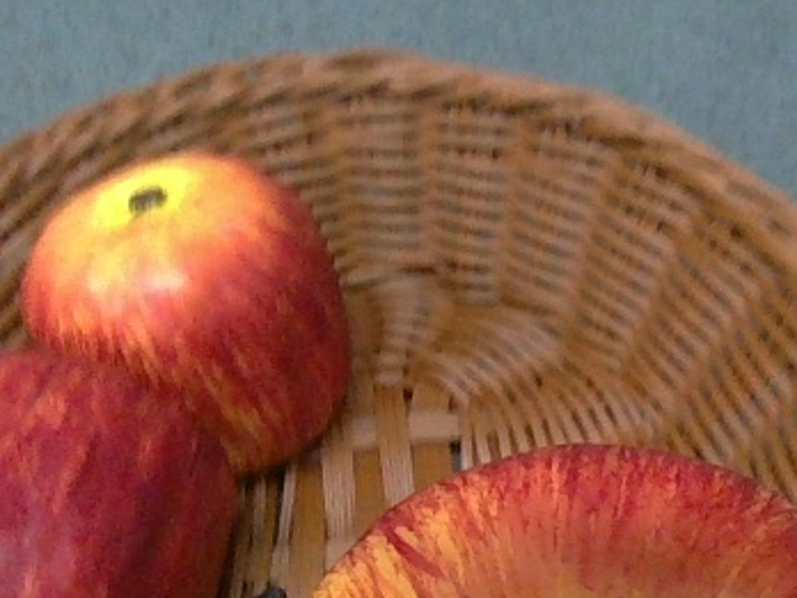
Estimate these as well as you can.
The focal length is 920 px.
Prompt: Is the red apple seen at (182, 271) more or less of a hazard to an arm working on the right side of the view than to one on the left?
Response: Less.

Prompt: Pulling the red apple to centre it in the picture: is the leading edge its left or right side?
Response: Right.

